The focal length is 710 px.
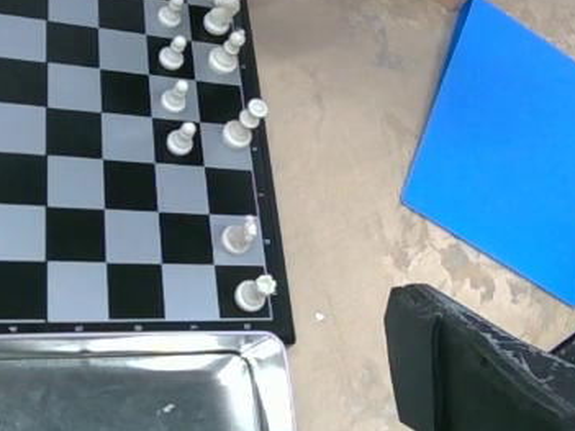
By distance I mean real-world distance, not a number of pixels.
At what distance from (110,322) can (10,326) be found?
0.051 meters

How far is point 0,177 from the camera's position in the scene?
1.218 ft

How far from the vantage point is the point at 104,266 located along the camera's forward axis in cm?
37.9

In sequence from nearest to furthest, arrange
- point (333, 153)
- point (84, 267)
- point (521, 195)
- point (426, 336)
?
point (426, 336), point (84, 267), point (333, 153), point (521, 195)

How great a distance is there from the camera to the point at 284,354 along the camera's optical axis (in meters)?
0.378

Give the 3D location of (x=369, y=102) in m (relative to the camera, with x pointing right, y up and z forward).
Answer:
(0.061, 0.086, 0.537)

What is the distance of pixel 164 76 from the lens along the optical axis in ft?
1.456

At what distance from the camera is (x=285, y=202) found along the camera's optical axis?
0.467m

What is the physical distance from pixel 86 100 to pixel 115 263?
103mm

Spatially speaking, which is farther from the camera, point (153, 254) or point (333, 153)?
point (333, 153)

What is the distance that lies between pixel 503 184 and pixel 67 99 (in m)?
0.336

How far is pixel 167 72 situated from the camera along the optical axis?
44.7 centimetres

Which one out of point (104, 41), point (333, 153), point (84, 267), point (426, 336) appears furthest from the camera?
point (333, 153)

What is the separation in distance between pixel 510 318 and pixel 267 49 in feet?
0.846

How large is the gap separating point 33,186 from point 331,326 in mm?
199

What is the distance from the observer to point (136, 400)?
1.219ft

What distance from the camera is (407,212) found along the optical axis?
51.0cm

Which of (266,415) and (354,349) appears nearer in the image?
(266,415)

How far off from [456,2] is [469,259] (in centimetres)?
23.9

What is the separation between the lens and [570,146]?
0.606 meters

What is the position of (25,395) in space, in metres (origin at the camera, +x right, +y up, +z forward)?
(-0.132, -0.091, 0.348)

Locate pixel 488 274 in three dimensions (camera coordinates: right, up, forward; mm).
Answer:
(143, -42, 520)
